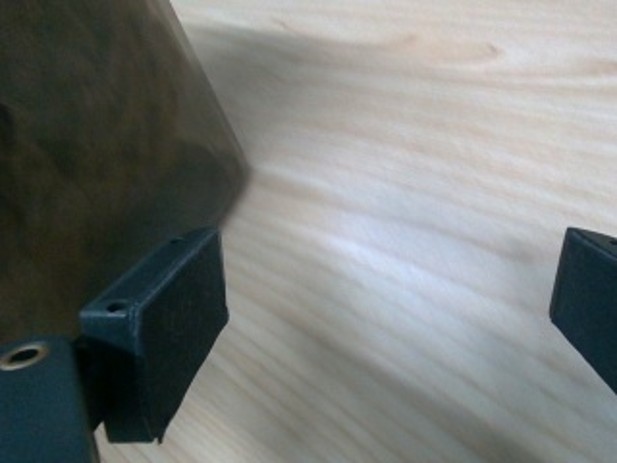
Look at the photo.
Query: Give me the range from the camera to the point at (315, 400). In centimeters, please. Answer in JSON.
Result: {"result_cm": 12.6}
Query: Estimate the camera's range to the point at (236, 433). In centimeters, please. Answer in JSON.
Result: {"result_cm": 12.9}
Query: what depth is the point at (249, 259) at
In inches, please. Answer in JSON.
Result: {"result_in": 6.4}
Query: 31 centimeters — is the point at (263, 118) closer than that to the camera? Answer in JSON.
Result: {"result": true}
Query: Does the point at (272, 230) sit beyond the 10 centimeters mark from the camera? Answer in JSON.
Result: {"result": true}
